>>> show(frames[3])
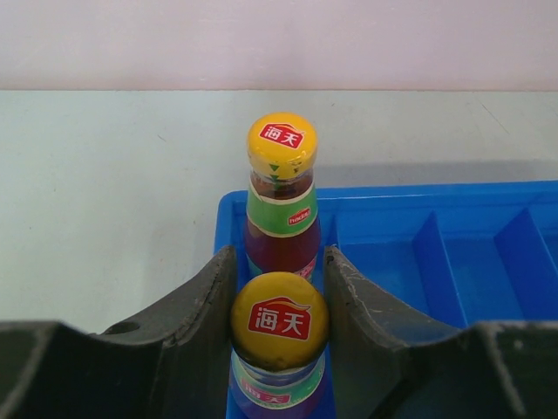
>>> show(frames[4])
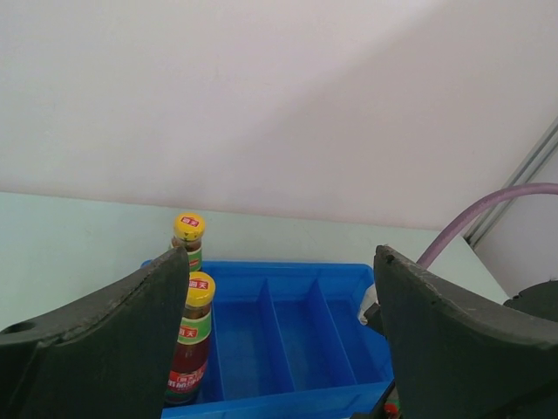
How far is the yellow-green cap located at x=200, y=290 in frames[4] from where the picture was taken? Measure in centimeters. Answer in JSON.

{"answer_cm": 33.6}

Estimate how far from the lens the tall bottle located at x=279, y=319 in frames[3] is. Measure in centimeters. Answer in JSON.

{"answer_cm": 11.5}

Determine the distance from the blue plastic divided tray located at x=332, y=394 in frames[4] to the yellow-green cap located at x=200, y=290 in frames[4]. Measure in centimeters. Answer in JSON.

{"answer_cm": 20.0}

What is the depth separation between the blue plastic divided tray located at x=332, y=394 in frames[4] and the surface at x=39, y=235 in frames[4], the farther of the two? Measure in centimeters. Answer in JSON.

{"answer_cm": 15.7}

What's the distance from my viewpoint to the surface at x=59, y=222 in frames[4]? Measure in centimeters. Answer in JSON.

{"answer_cm": 59.8}

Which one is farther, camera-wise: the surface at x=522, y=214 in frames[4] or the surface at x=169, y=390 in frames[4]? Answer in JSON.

{"answer": "surface at x=522, y=214 in frames[4]"}

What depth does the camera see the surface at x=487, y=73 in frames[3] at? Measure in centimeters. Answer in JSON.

{"answer_cm": 46.1}

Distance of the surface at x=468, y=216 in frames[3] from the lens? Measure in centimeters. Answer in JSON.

{"answer_cm": 31.9}

